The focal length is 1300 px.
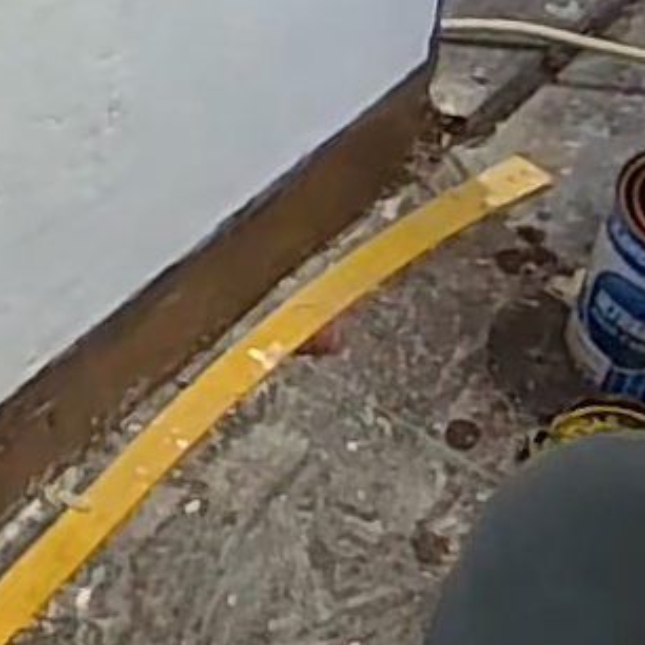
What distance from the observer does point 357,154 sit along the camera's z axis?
3.085ft

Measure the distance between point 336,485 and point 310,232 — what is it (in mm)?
209

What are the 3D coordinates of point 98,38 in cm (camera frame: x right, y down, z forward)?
(-9.7, -12.2, 56.4)

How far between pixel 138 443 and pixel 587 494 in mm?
465

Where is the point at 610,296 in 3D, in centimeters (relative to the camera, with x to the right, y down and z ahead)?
(16.7, -1.5, 77.0)

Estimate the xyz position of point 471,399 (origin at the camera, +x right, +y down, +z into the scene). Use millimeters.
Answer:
(91, 47, 805)

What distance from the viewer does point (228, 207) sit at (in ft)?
2.413

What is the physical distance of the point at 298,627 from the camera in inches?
27.00

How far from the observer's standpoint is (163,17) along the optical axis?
60.1 cm

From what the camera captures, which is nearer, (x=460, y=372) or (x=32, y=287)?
(x=32, y=287)

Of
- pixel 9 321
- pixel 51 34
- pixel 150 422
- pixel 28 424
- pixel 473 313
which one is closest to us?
pixel 51 34

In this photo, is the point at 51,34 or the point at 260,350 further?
the point at 260,350

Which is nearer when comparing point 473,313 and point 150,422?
point 150,422

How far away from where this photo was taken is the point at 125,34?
0.579 meters

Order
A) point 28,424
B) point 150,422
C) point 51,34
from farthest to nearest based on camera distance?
point 150,422
point 28,424
point 51,34

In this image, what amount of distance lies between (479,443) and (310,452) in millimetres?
101

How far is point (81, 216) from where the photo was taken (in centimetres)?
62.1

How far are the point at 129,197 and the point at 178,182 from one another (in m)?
0.040

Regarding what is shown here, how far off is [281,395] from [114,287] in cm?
15.8

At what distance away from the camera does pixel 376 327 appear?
2.749 ft

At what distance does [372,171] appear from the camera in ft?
3.063

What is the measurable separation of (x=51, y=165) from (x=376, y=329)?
307mm

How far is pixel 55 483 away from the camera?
726 millimetres
